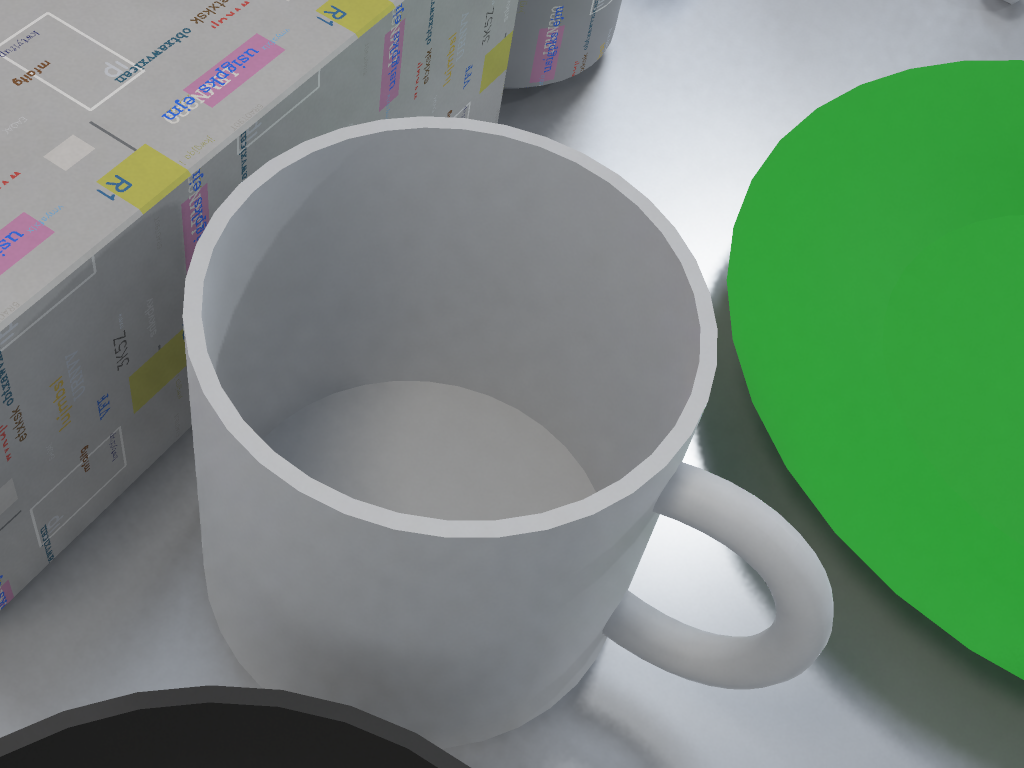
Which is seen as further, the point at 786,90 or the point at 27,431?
the point at 786,90

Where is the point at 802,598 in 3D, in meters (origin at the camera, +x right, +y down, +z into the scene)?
(0.049, 0.036, 0.239)

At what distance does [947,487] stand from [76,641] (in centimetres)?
19.7

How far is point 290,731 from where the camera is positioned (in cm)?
23.8

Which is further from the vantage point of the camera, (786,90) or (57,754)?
(786,90)

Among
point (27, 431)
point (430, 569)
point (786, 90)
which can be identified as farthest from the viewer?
point (786, 90)

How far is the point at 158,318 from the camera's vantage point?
27.9 centimetres

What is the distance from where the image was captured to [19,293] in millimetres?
239

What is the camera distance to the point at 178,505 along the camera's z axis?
30.8 centimetres

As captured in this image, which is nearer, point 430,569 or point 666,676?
point 430,569

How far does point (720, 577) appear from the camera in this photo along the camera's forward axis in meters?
0.315

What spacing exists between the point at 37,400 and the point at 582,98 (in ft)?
0.645

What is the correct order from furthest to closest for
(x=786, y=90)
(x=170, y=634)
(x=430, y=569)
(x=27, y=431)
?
1. (x=786, y=90)
2. (x=170, y=634)
3. (x=27, y=431)
4. (x=430, y=569)

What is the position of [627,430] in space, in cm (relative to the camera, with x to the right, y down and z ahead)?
(2.4, 1.0, 29.3)

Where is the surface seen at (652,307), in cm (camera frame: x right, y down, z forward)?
(2.7, -1.4, 26.9)

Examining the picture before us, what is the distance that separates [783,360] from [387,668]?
129 mm

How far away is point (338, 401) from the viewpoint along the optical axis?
1.063 feet

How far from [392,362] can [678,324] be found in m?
0.087

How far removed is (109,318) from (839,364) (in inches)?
6.81

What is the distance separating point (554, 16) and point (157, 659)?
193 mm

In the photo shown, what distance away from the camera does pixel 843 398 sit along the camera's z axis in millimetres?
336

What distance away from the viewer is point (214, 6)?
287mm

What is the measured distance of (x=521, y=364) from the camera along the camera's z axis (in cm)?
31.7
